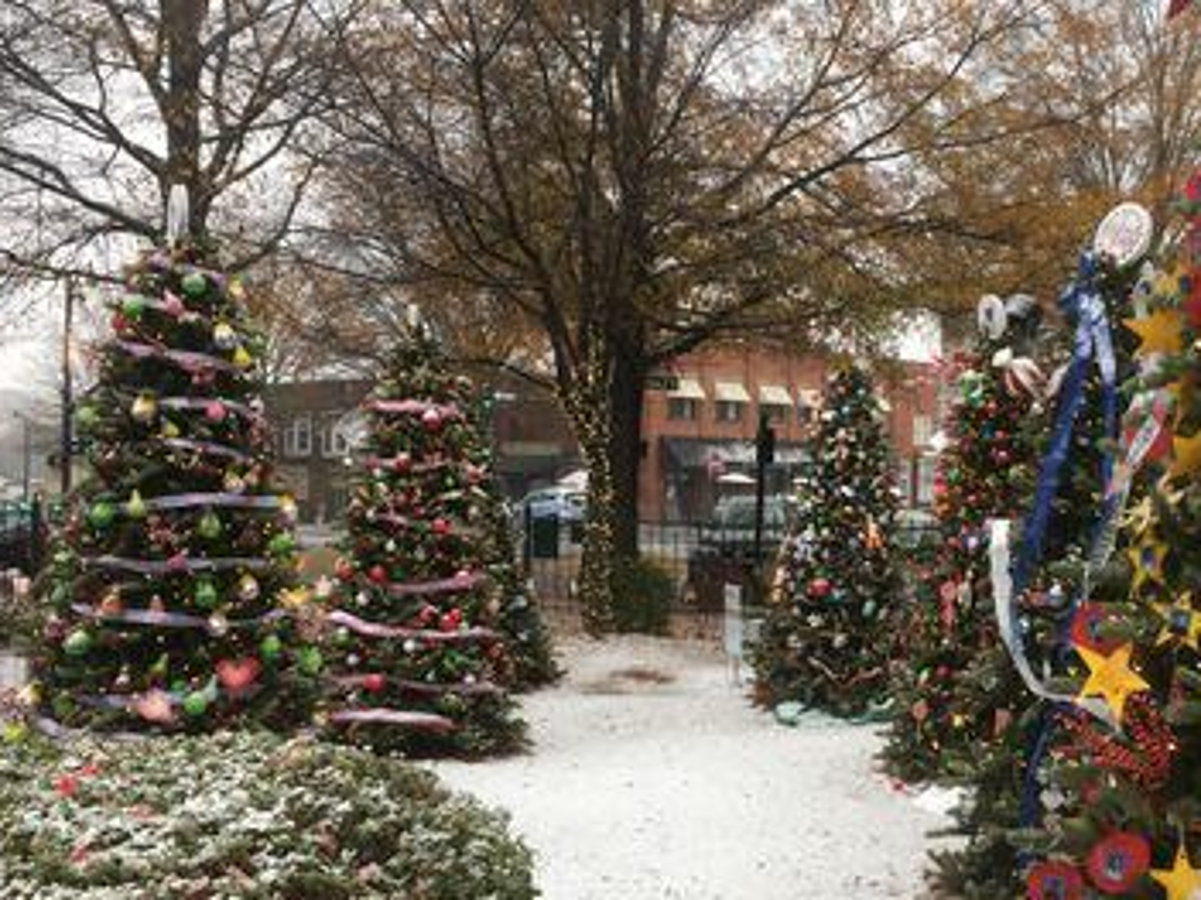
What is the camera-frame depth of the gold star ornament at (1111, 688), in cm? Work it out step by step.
Edges: (1115, 647), (1115, 722)
Physical size across the view: about 19.9 cm
Size in the image = 722 - 647 = 75 px
Focal length: about 1210 px
Distance from the camera = focal length * physical size / size in the image = 1210 * 19.9 / 75 = 321.1 cm
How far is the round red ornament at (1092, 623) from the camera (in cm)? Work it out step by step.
Edges: (1069, 639), (1122, 640)
Physical size across the view: about 15.9 cm
Size in the image = sqrt((1122 - 1069)^2 + (640 - 639)^2) = 53 px
Distance from the camera = focal length * physical size / size in the image = 1210 * 15.9 / 53 = 363.0 cm
